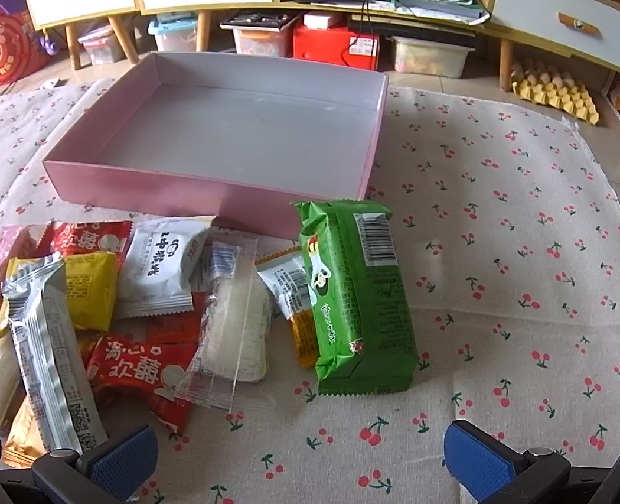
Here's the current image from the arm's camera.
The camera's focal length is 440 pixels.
### Need depth of pixel (x=573, y=155) from the camera. Use cm. Digits only.
39.9

### Identify the one closer to the camera: pixel (x=45, y=429) or pixel (x=267, y=285).
pixel (x=45, y=429)

### Give me the depth of pixel (x=469, y=278). Use cm. Digits only.
29.6

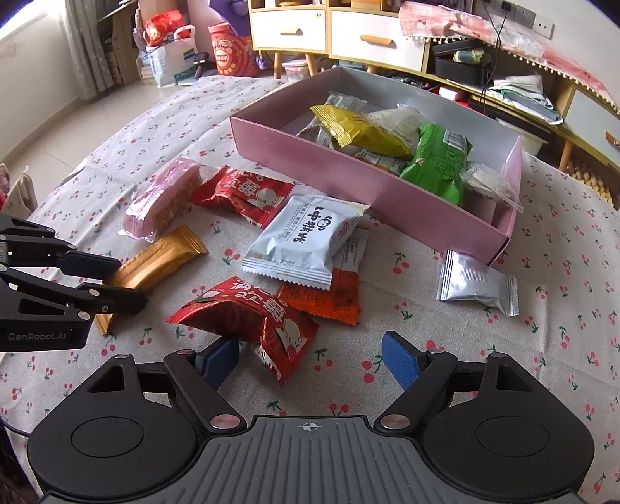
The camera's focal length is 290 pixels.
### Need depth of pixel (x=355, y=439) from the camera. Use cm. Digits only.
5.1

### Identify the one closer to the camera: pixel (x=166, y=279) or pixel (x=208, y=92).
pixel (x=166, y=279)

### Give me the depth of pixel (x=326, y=48). Use cm. Digits only.
90.6

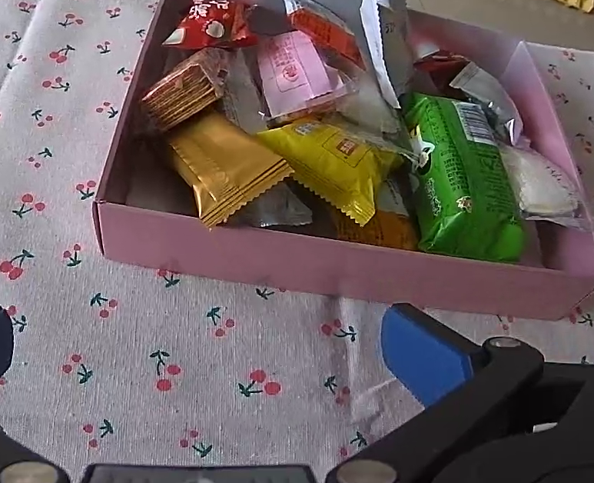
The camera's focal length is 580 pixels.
### Need depth of pixel (x=69, y=217) from the camera. Use cm. Digits only.
27.0

### Identify the one closer to the camera: pixel (x=132, y=406) or pixel (x=431, y=108).
pixel (x=132, y=406)

### Give me the depth of pixel (x=125, y=46). Use cm. Digits only.
34.6

